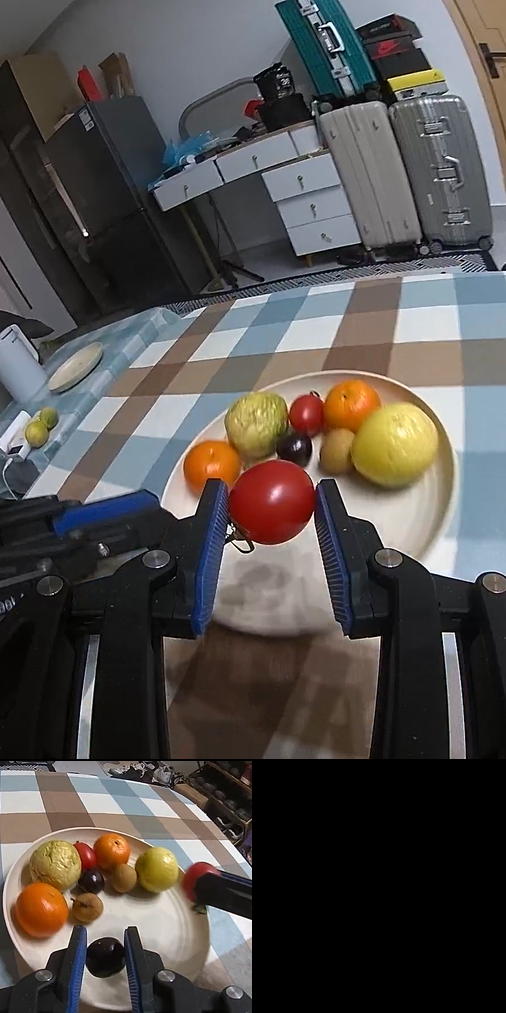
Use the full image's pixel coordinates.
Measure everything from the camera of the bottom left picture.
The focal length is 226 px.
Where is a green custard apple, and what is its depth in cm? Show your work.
Location: (55, 863)
Edge pixels: (31, 855), (81, 873)
Apparent span = √((81 − 31)² + (873 − 855)²) = 53 px
Physical span ≈ 6.1 cm
Depth = focal length × physical span ÷ apparent span = 226 × 6.1 ÷ 53 = 26.0 cm
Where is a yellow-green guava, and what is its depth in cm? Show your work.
Location: (157, 871)
Edge pixels: (146, 849), (166, 890)
Apparent span = √((166 − 146)² + (890 − 849)²) = 46 px
Physical span ≈ 6.2 cm
Depth = focal length × physical span ÷ apparent span = 226 × 6.2 ÷ 46 = 30.5 cm
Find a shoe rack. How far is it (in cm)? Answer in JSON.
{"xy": [247, 765], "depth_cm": 159.6}
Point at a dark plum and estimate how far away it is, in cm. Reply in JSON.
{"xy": [106, 957], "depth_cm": 12.2}
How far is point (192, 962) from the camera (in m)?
0.243
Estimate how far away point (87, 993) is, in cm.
19.2
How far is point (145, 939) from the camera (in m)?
0.271
